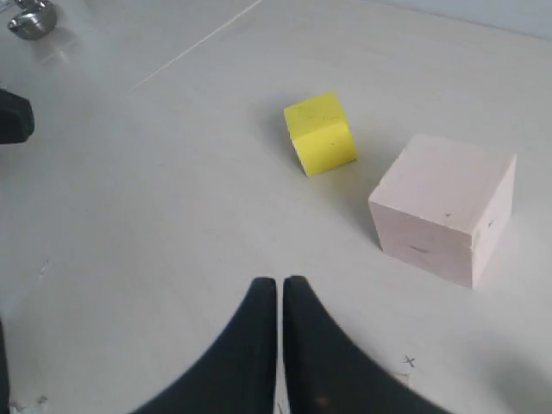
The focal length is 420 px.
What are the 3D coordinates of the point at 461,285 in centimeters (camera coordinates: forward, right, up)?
(34.9, 15.3, -7.8)

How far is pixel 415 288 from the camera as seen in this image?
0.362 meters

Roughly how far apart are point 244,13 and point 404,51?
39.1 cm

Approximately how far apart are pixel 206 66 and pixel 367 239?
1.603 feet

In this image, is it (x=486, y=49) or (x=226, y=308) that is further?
(x=486, y=49)

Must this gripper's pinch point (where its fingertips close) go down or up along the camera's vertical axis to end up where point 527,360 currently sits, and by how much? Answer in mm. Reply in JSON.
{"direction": "down", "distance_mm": 85}

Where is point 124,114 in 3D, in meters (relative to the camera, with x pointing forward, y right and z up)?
(0.755, -0.265, 0.134)

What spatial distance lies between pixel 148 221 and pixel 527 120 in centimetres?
44.4

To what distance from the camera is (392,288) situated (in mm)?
368

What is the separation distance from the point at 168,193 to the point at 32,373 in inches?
9.77

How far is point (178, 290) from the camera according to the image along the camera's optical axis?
0.453 m

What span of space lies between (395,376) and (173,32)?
2.694ft

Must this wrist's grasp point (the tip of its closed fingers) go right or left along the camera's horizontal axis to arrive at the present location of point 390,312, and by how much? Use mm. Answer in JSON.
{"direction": "right", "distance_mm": 95}

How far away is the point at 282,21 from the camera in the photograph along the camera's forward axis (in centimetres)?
76.8

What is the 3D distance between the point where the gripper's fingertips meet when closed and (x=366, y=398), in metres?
0.058

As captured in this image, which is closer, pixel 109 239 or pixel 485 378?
pixel 485 378

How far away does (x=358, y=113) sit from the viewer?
1.748 feet

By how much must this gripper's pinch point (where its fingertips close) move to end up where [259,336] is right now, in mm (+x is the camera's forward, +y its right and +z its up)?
(-36, -5, 5)

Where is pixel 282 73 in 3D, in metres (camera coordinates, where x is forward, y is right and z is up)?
(0.655, 0.012, 0.179)

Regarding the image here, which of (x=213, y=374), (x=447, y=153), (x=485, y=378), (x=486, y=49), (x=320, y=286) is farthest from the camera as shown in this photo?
(x=486, y=49)

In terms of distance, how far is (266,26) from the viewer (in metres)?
0.777

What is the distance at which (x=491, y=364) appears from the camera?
12.04 inches

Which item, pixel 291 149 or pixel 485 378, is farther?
pixel 291 149

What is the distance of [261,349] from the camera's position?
0.080 meters

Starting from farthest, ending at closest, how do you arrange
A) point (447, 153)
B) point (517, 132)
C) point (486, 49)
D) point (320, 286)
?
1. point (486, 49)
2. point (517, 132)
3. point (320, 286)
4. point (447, 153)

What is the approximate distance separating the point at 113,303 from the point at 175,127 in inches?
11.65

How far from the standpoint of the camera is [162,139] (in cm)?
65.6
